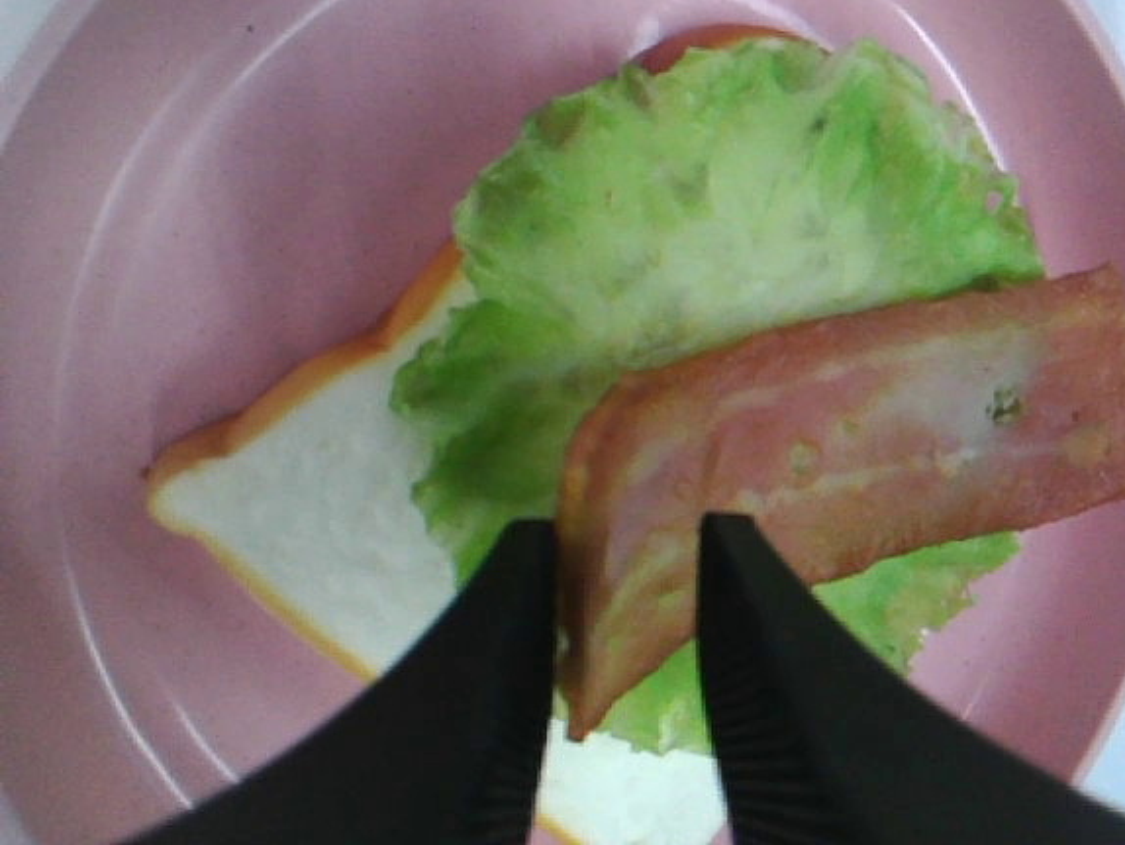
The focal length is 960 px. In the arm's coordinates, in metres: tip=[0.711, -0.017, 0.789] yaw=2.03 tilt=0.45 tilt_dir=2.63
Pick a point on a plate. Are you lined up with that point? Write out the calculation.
Plate: pixel (255, 118)
Spot straight below the gripper: (619, 583)
Gap right in the image: about -0.039 m
Gap up in the image: about 0.059 m
Image right, in the arm's axes = (cos(yaw), sin(yaw)) = (cos(2.03), sin(2.03)) = (-0.443, 0.896)
Image up, in the arm's axes = (-sin(yaw), cos(yaw)) = (-0.896, -0.443)
Move = gap right * image right + gap up * image up = -0.039 * (-0.443, 0.896) + 0.059 * (-0.896, -0.443) = (-0.036, -0.061) m
Goal = tip + move = (0.711, -0.017) + (-0.036, -0.061) = (0.675, -0.078) m
Length of the move = sqrt((-0.036)^2 + (-0.061)^2) = 0.071 m
Lined up (within 0.02 m)? 0.071 >= 0.02, so no
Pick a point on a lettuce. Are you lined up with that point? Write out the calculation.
Lettuce: pixel (716, 198)
Spot straight below the gripper: (619, 583)
Gap right in the image: about 0.027 m
Gap up in the image: about 0.049 m
Image right, in the arm's axes = (cos(yaw), sin(yaw)) = (cos(2.03), sin(2.03)) = (-0.443, 0.896)
Image up, in the arm's axes = (-sin(yaw), cos(yaw)) = (-0.896, -0.443)
Move = gap right * image right + gap up * image up = 0.027 * (-0.443, 0.896) + 0.049 * (-0.896, -0.443) = (-0.056, 0.002) m
Goal = tip + move = (0.711, -0.017) + (-0.056, 0.002) = (0.655, -0.015) m
Length of the move = sqrt((-0.056)^2 + 0.002^2) = 0.056 m
Lined up (within 0.02 m)? 0.056 >= 0.02, so no
